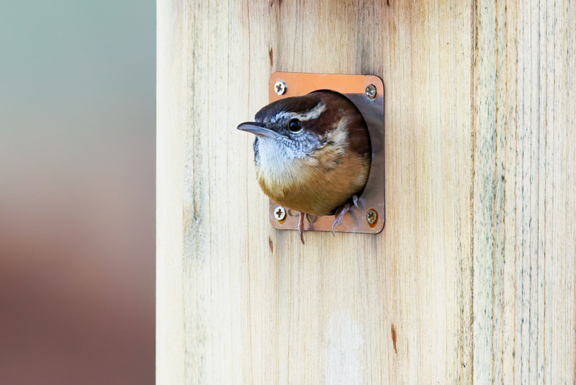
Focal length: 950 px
**How far would I have to move to get from the carolina wren located at (311, 154) to the metal plate located at (376, 140) in a straight line?
A. 0.5 inches
B. 1.1 inches**
B

**Does the carolina wren located at (311, 154) measure wider than 3 inches across?
A. Yes
B. No**
B

**how wide is the metal plate located at (376, 140), more than 1 inch?
A. Yes
B. No**
A

